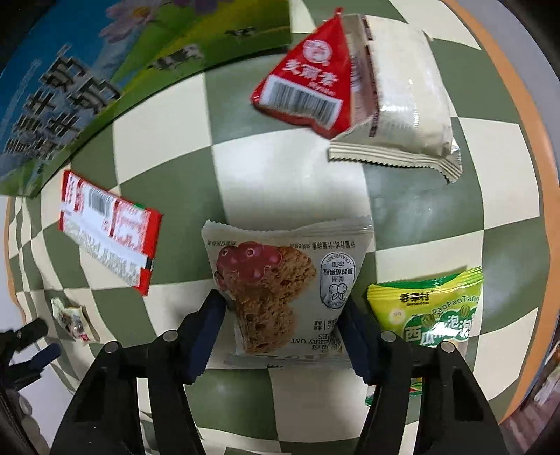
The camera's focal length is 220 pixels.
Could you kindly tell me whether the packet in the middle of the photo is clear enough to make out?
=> Yes, the packet in the middle is reasonably clear and well lit.
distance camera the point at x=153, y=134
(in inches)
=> About 4.7 in
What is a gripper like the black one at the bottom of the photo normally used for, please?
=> It is normally used for grasping and picking up objects.
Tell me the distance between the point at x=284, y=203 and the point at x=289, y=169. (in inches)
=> About 0.8 in
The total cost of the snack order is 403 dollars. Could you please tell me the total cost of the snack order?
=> The total cost of the snack order is 403 dollars.
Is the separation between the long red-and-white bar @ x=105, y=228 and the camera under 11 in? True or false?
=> True
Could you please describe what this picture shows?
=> A black two-fingered gripper is positioned around a clear snack packet on a green-and-white checkered surface, with several other colourful packets and a large blue printed item nearby.
